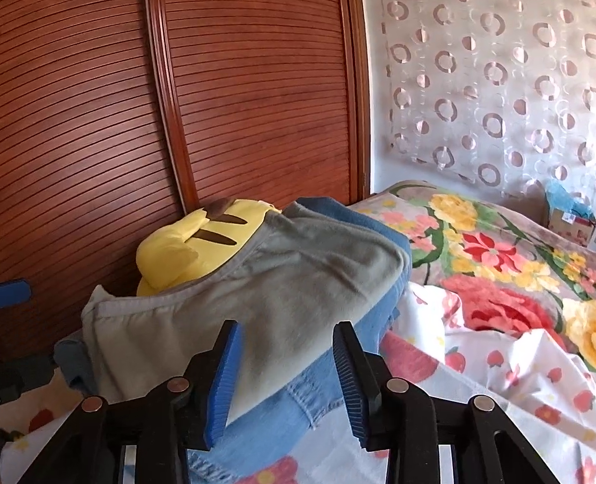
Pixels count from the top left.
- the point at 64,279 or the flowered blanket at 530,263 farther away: flowered blanket at 530,263
